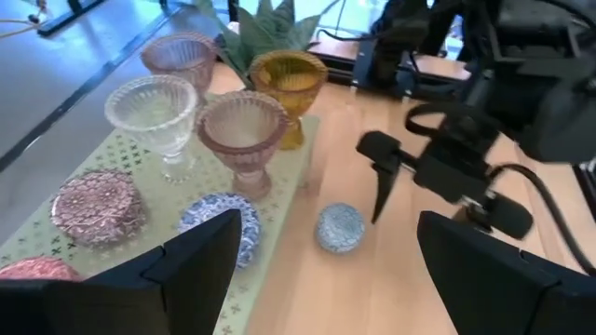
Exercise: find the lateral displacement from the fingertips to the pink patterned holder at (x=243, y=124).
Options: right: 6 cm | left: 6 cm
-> left: 6 cm
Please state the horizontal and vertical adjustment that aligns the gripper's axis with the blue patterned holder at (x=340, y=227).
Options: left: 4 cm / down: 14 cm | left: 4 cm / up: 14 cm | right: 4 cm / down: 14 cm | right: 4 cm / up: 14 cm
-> right: 4 cm / down: 14 cm
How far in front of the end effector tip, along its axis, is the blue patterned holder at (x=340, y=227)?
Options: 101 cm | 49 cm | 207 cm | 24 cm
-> 24 cm
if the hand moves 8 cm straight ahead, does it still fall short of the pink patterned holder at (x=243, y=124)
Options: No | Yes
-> Yes
